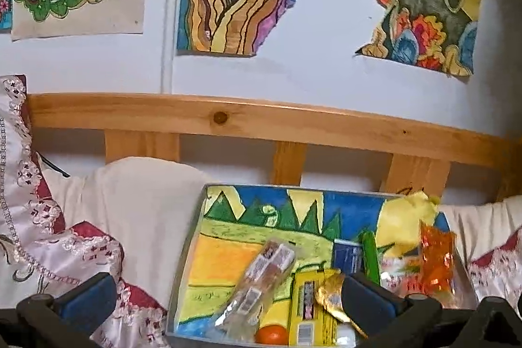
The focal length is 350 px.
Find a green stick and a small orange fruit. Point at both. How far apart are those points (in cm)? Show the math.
Green stick: pixel (370, 255), depth ≈ 40.2 cm
Small orange fruit: pixel (271, 335), depth ≈ 32.5 cm
Gap across the image ≈ 14.5 cm
Depth gap = 40.2 − 32.5 = 7.7 cm
Distance = √(gap across the image² + depth gap²) = √(14.5² + 7.7²) = 16.4 cm
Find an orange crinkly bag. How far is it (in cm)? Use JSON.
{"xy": [437, 265], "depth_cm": 36.9}
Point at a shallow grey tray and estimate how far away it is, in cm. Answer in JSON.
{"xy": [179, 289], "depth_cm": 38.5}
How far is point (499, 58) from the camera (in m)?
0.49
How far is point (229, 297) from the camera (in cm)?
39.6
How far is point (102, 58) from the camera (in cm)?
53.0
